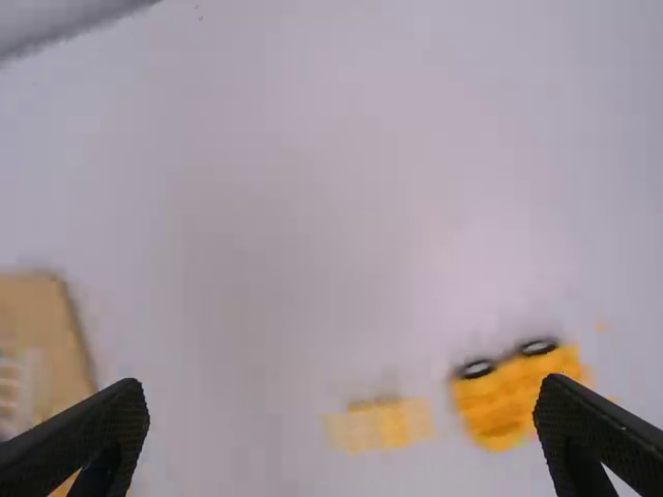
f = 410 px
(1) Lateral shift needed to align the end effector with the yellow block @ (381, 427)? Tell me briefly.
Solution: That's 0.033m to the right.
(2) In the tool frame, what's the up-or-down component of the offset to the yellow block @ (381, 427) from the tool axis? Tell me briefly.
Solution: The yellow block @ (381, 427) is 0.198m down.
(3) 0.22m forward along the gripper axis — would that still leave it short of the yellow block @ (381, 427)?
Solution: Nope.
